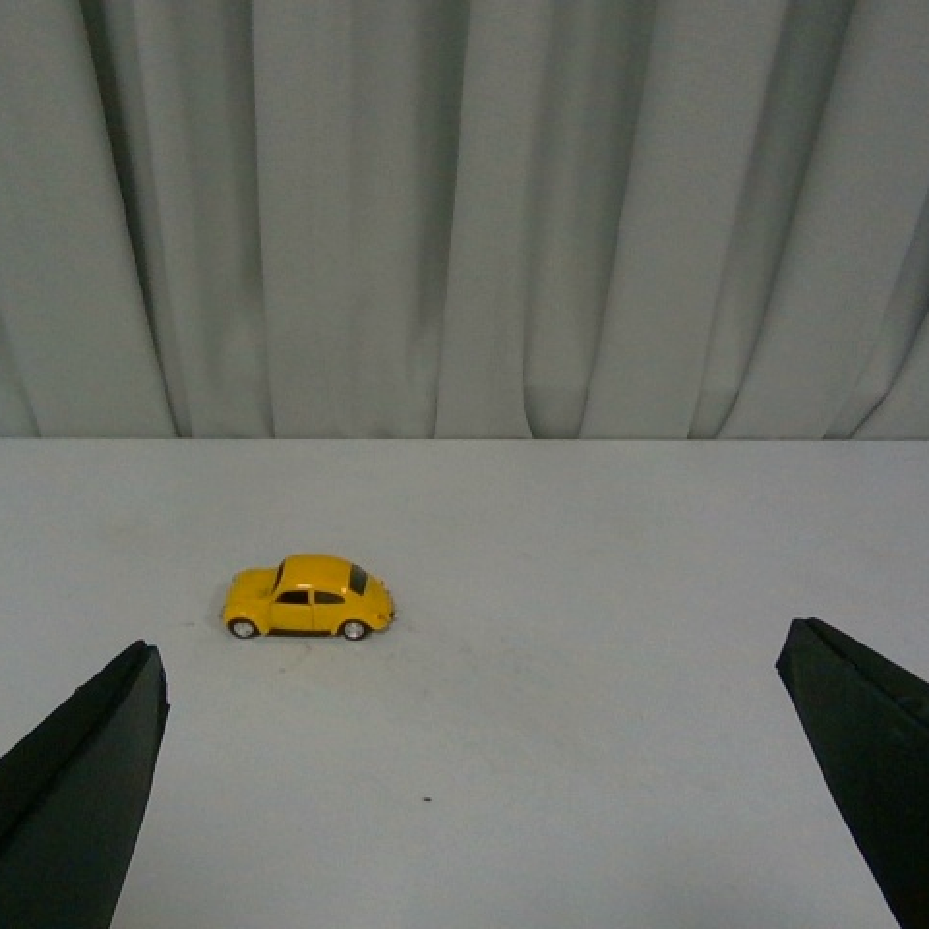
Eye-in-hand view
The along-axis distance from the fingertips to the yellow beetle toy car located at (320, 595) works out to 10.6 inches.
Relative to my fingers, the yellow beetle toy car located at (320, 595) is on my left.
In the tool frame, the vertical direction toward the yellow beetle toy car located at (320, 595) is down.
